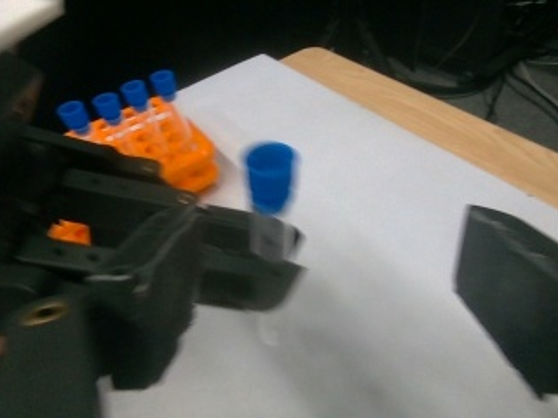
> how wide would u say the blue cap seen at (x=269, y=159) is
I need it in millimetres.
approx. 13 mm
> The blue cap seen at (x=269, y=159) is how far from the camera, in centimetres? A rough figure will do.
approx. 11 cm
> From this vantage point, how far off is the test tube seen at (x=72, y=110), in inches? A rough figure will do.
approx. 10 in
